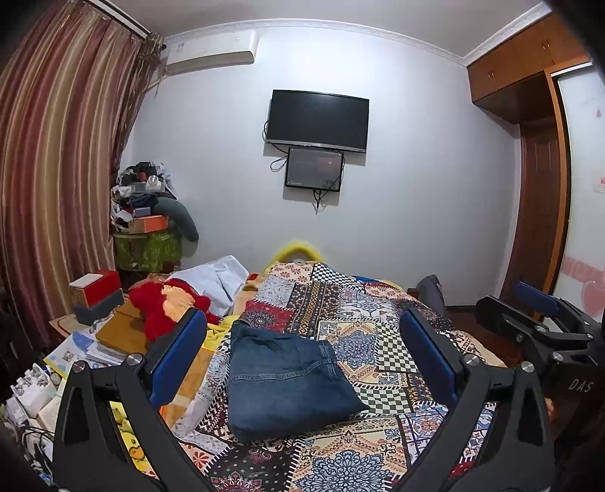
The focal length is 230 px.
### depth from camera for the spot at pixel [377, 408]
333 millimeters or so.

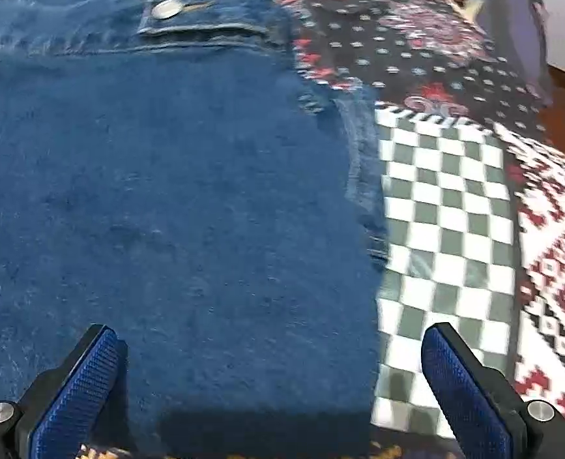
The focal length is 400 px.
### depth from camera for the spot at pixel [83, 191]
165 millimeters or so.

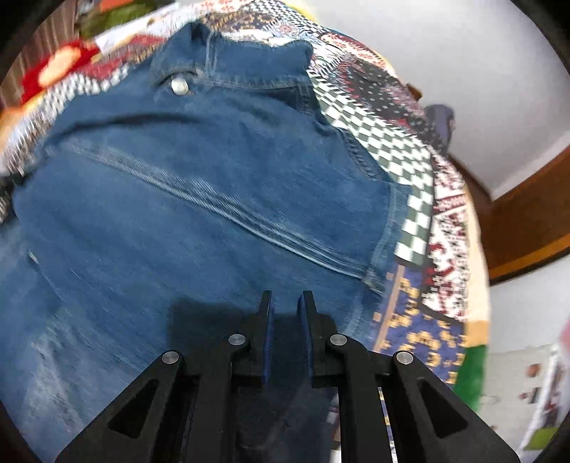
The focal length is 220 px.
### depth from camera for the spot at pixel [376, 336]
138 millimeters or so.

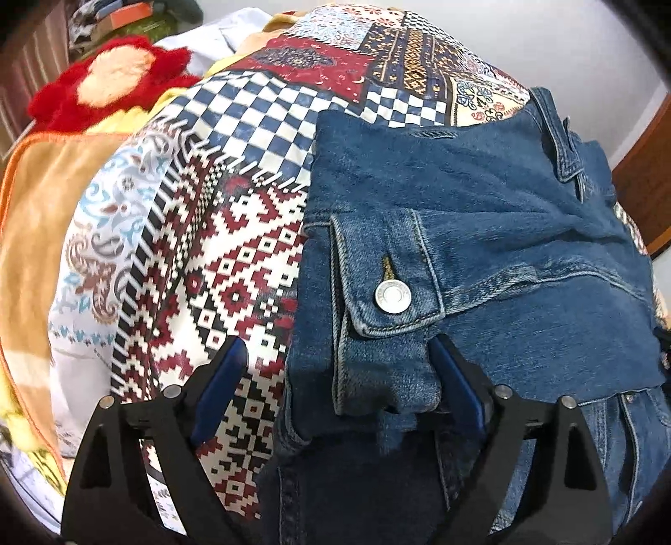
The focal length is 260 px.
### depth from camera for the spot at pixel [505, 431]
50 millimeters or so.

